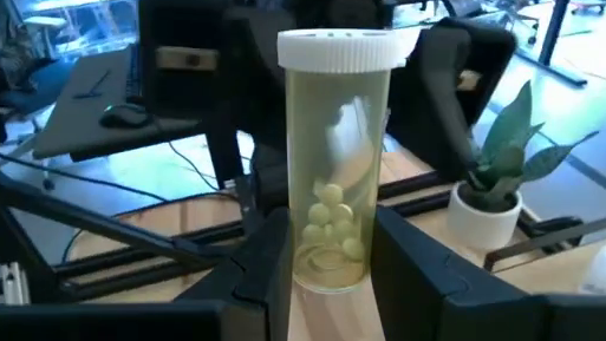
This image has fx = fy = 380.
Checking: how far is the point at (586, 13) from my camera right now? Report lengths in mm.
approximately 3834 mm
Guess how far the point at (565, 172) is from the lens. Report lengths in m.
approximately 2.047 m
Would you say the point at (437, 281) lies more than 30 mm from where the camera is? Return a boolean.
true
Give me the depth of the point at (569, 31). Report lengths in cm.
approximately 352.0 cm
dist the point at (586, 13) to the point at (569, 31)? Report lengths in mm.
approximately 580 mm
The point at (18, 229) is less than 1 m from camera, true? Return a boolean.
true
